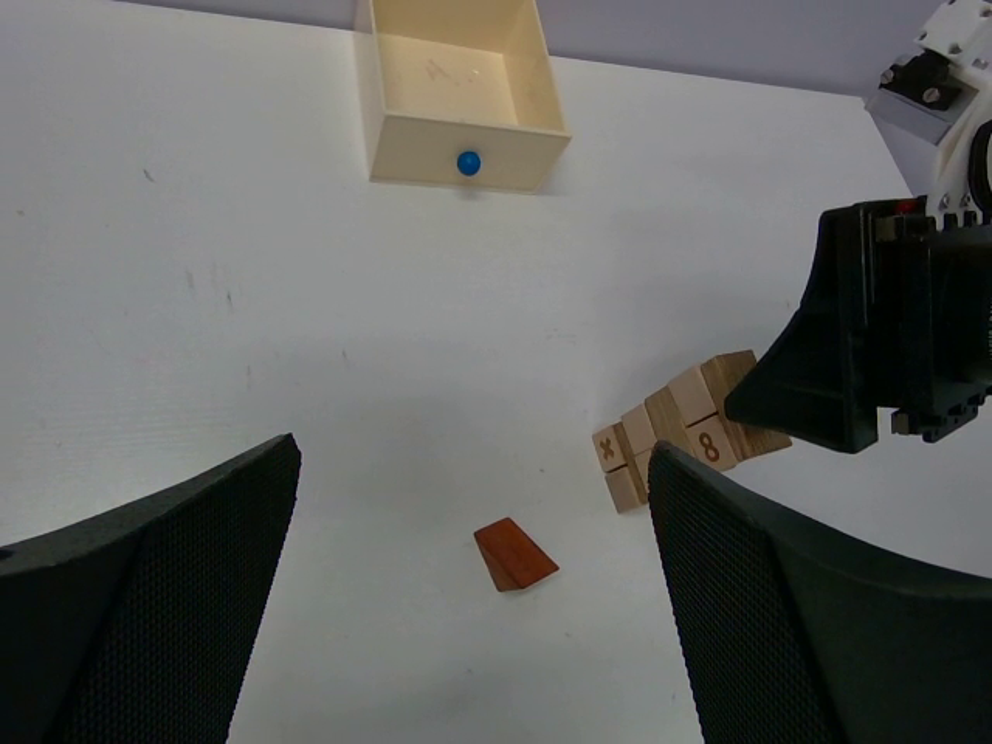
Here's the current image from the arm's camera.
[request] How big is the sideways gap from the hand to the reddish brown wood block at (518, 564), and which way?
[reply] Right: 2 cm
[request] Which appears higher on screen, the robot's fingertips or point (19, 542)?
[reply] The robot's fingertips
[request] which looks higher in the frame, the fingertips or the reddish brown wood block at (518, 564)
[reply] The fingertips
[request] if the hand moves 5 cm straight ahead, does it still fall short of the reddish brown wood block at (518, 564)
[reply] Yes
